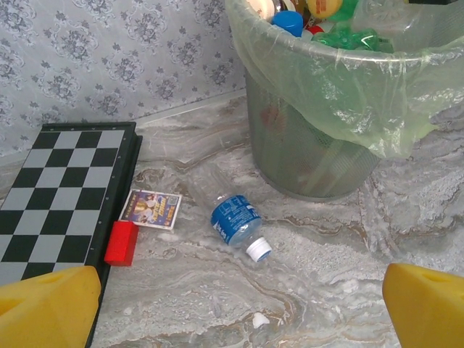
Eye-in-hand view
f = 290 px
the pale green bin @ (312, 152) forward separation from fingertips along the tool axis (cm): 26.0
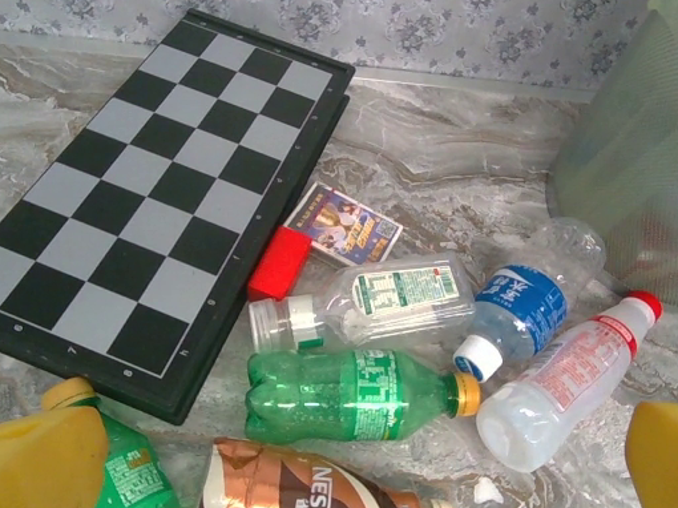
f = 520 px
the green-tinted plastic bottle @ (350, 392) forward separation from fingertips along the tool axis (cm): 18.9
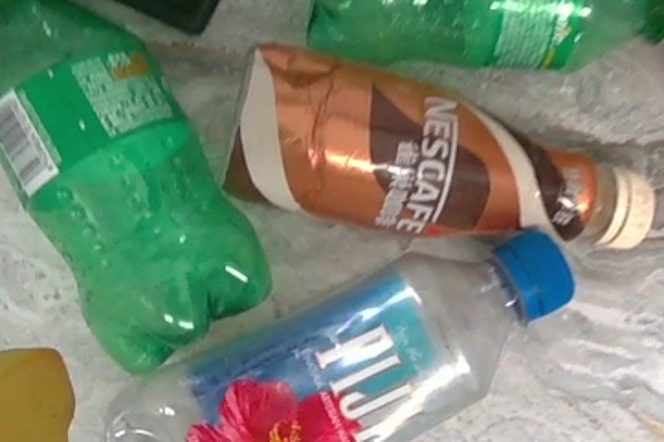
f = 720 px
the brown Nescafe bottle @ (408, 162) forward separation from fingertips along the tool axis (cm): 14.4
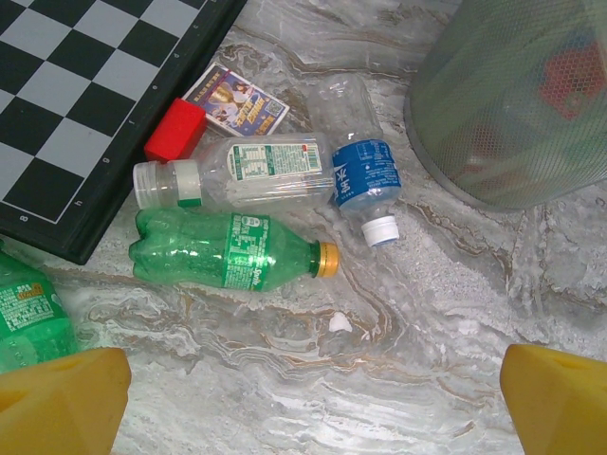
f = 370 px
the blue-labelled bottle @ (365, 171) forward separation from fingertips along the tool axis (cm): 24.2
